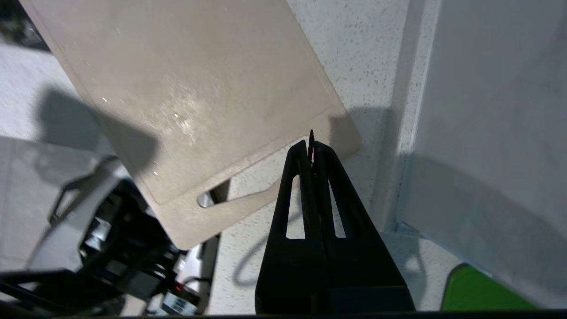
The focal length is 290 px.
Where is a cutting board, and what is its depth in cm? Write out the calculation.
Pixel: (200, 72)
Endpoints: (101, 127), (293, 16)
Apparent size = √((293 − 101)² + (127 − 16)²) = 222 px
Real size ≈ 24.4 cm
Distance = focal length × real size / apparent size = 290 × 24.4 / 222 = 31.9 cm
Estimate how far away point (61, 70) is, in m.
0.309
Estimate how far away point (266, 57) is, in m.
0.314
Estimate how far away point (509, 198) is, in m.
0.190
